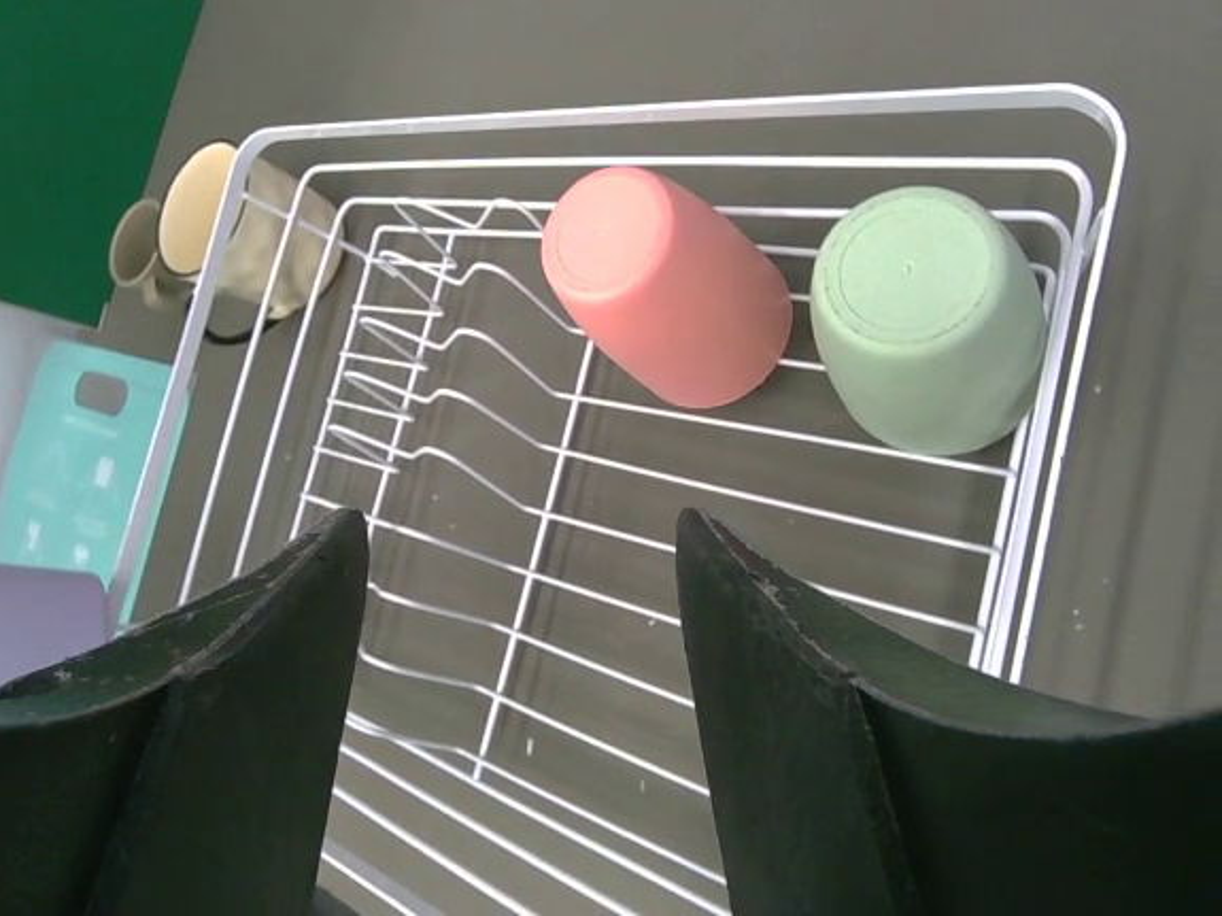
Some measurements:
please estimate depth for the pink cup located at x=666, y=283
28.6 cm.

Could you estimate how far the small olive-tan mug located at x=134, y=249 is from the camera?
The small olive-tan mug located at x=134, y=249 sits about 61.6 cm away.

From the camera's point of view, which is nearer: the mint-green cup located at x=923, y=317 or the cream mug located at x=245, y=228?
The mint-green cup is closest.

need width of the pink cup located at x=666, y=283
roughly 6.8 cm

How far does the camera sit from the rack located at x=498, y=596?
Estimated at 43.2 cm.

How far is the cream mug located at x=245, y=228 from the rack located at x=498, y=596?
Looks like 25.9 cm.

